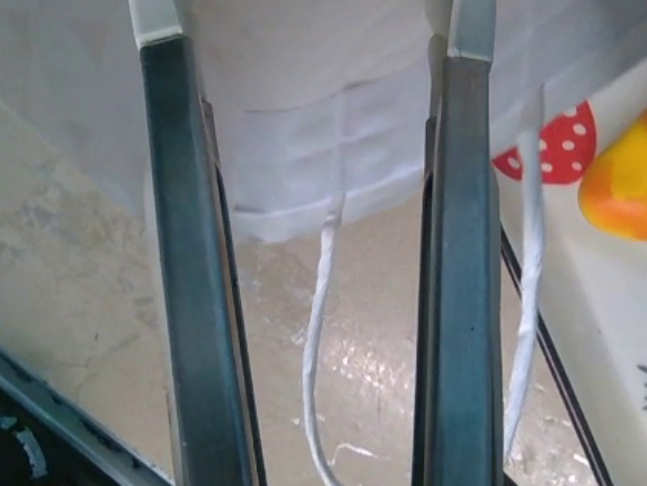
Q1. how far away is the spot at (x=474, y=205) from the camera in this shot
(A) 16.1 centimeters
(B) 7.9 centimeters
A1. (B)

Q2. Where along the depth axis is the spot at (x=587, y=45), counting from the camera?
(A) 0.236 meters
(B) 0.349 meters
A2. (A)

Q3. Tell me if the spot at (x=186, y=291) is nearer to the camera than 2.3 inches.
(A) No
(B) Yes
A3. (A)

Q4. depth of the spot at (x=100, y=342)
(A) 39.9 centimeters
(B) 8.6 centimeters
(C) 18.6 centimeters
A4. (A)

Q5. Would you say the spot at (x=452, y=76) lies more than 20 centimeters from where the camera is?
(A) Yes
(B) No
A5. (B)

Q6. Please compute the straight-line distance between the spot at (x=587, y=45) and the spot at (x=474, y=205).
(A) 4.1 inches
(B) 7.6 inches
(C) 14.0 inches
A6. (B)

